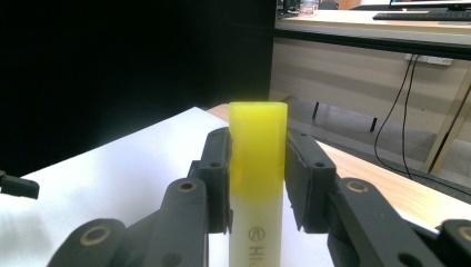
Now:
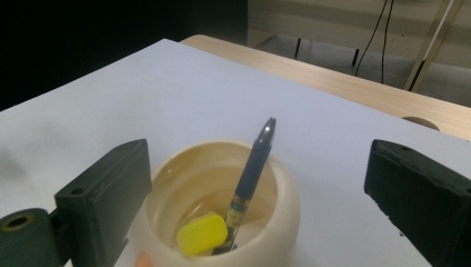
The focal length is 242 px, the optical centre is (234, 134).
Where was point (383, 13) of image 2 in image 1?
[403, 88]
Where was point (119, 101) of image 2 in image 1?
[149, 173]
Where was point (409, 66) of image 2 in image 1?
[431, 137]
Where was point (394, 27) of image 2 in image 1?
[414, 101]
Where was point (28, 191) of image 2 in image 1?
out of view
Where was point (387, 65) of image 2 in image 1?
[407, 134]
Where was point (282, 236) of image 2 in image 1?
out of view
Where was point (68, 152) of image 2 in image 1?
hidden
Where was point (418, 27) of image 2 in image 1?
[438, 104]
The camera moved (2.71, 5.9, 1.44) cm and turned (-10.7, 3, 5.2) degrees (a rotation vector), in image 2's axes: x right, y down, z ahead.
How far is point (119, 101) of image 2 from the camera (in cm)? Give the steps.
Same point in image 1: (149, 173)
Lens distortion: small
With the camera's turn undone = (149, 173) rotated by (10.7, -3, -5.2) degrees = (138, 136)
Disparity in y = 136 - 101 = 35 px
Pixels from centre = 136 - 134 = 2 px
Depth = (focal length · move down - pixels from centre · move ahead) / disparity = (242 · 5.9 - 2 · 1.44) / 35 = (1427.8 - 2.88) / 35 = 1424.92 / 35 = 40.7 cm
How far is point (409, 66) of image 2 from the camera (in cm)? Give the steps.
Same point in image 1: (431, 137)
Lens distortion: small
With the camera's turn undone = (431, 137) rotated by (10.7, -3, -5.2) degrees = (412, 75)
Disparity in y = 75 - 66 = 9 px, too small to triangulate
Depth by eye ≈ 147.5 cm
